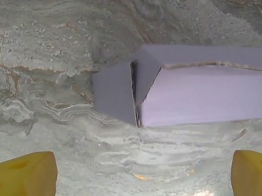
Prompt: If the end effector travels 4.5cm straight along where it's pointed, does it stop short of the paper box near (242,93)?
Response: Yes

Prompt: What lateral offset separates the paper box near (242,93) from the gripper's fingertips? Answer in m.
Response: Best guess: 0.065m right.

